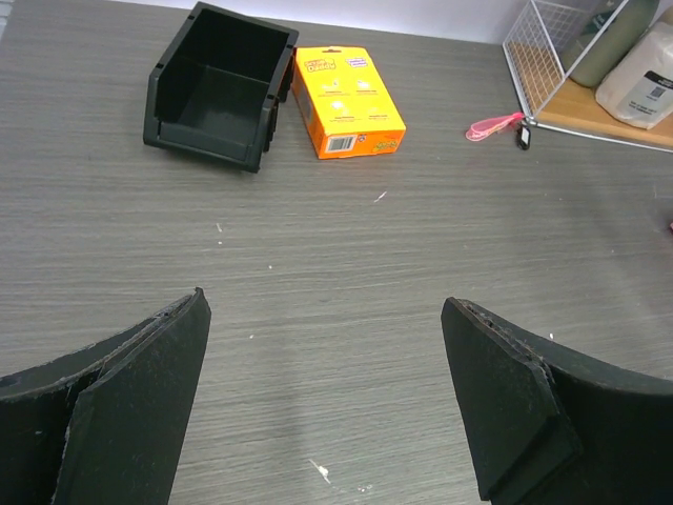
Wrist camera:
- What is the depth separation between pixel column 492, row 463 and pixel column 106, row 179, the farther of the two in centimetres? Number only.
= 30.9
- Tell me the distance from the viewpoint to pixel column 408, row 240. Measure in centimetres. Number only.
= 45.8
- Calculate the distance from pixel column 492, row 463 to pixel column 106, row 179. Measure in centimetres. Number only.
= 43.3
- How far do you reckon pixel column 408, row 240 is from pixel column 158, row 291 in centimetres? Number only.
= 26.0
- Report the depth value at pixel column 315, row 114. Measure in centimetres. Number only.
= 47.0
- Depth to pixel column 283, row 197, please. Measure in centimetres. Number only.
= 45.1
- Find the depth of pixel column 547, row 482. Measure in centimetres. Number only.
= 8.1
